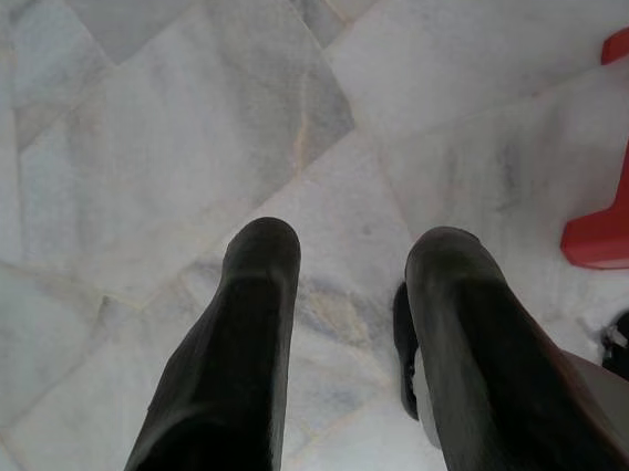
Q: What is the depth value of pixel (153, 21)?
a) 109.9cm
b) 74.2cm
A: b) 74.2cm
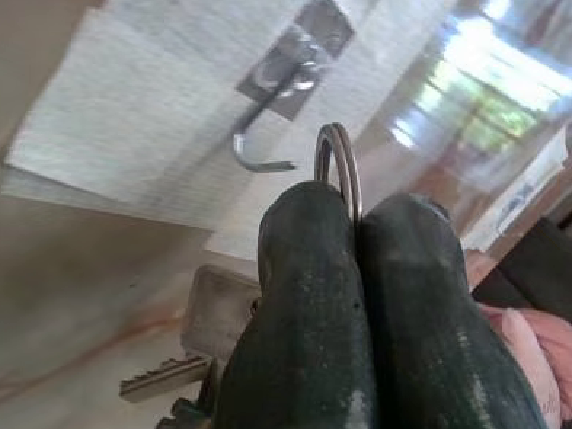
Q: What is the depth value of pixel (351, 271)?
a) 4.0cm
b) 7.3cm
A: b) 7.3cm
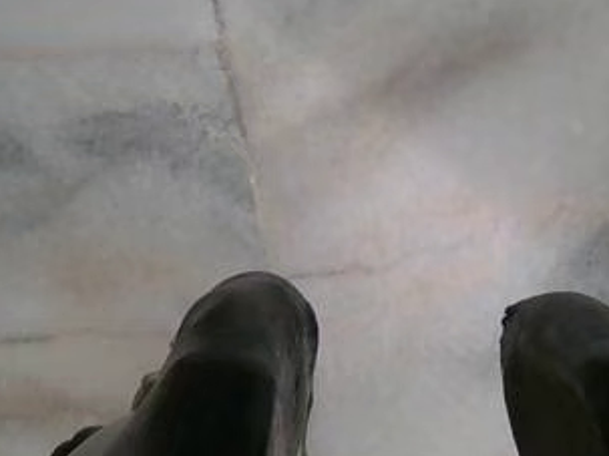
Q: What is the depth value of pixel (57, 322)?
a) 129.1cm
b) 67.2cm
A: b) 67.2cm
